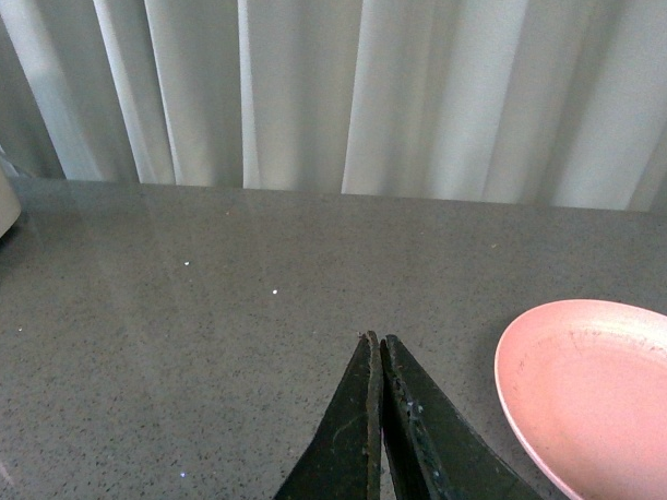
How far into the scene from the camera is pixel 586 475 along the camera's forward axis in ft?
0.97

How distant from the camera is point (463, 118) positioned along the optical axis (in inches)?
23.17

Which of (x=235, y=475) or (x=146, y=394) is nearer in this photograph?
(x=235, y=475)

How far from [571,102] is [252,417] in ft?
1.82

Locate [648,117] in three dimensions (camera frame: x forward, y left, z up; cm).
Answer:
(55.1, -40.3, 16.9)

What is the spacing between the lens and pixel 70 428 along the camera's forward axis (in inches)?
13.07

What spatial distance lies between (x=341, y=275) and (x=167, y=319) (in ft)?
0.62

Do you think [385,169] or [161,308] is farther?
[385,169]

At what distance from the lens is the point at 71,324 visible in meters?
0.43

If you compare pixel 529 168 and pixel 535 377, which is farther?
pixel 529 168

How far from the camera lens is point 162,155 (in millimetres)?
681

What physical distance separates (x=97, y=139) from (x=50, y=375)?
427mm

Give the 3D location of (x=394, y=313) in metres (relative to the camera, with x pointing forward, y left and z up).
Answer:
(0.442, -0.062, -0.065)

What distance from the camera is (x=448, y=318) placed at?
43.6 cm

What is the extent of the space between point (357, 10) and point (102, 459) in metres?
0.54

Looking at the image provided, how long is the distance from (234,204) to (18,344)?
326 mm

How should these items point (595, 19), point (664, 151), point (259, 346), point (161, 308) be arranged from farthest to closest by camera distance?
point (664, 151), point (595, 19), point (161, 308), point (259, 346)

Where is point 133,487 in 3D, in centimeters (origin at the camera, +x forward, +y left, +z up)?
(29.2, 13.6, -16.2)

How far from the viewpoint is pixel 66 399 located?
0.35 meters

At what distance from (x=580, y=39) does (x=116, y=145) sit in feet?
2.22

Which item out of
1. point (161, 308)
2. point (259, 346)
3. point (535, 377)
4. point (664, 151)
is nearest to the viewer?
point (535, 377)

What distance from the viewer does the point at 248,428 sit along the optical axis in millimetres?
331

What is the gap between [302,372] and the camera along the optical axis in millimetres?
378
